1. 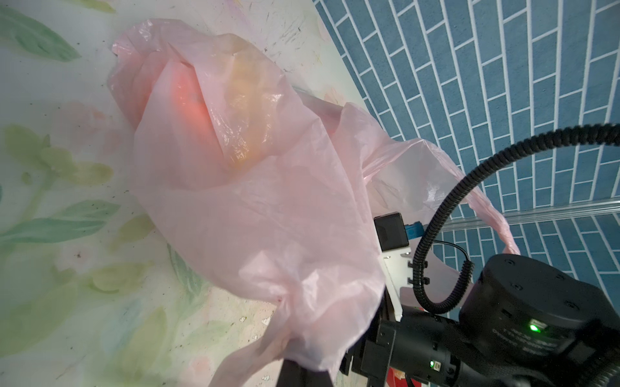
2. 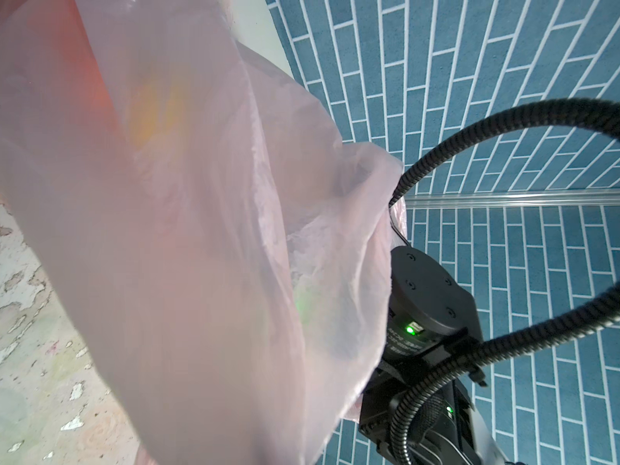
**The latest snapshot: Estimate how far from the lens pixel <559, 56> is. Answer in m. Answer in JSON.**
{"value_m": 0.533}

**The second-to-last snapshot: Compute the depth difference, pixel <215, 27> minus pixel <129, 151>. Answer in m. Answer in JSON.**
{"value_m": 0.088}

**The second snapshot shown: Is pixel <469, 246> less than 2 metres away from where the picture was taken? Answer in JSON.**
{"value": true}

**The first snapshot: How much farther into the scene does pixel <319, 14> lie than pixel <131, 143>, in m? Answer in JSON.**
{"value_m": 0.312}

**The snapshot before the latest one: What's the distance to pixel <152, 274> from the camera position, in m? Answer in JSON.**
{"value_m": 0.184}

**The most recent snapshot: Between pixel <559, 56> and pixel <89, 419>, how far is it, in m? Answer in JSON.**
{"value_m": 0.818}

